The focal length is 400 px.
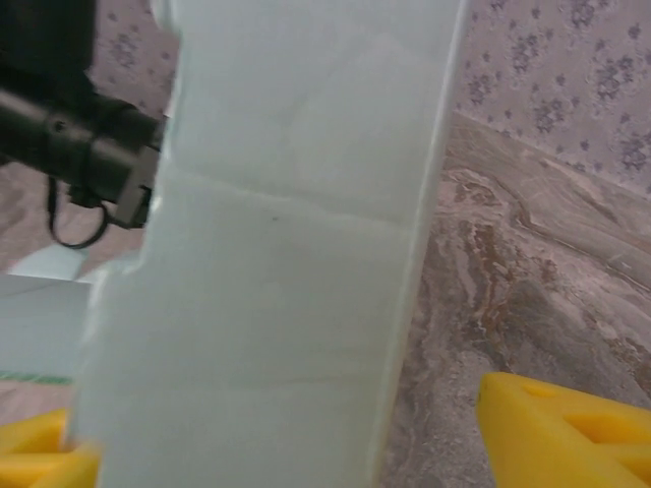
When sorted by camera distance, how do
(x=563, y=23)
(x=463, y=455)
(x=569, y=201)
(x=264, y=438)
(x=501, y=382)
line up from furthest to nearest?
(x=563, y=23) > (x=569, y=201) > (x=463, y=455) > (x=501, y=382) > (x=264, y=438)

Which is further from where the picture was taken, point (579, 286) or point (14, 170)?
point (14, 170)

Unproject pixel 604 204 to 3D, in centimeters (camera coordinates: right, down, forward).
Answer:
(30.3, -4.3, 42.8)

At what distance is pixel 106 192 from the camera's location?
220 millimetres

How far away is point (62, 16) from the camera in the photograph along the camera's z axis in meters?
0.183

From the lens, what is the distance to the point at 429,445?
251 mm

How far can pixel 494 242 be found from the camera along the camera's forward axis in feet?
1.282

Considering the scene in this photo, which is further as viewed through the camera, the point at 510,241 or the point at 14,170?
the point at 14,170

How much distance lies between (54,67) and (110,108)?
30 millimetres

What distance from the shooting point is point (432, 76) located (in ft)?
0.201

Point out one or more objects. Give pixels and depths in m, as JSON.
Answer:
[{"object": "box panel", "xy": [296, 254], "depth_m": 0.054}]

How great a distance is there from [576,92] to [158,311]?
1.881 feet

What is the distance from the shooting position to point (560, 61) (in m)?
0.482

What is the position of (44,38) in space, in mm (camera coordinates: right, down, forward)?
(-133, -97, 185)

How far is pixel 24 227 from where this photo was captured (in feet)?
1.429

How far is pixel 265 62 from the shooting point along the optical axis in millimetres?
52

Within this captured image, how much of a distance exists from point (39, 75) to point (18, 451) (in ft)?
0.687

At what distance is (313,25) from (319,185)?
0.070 ft
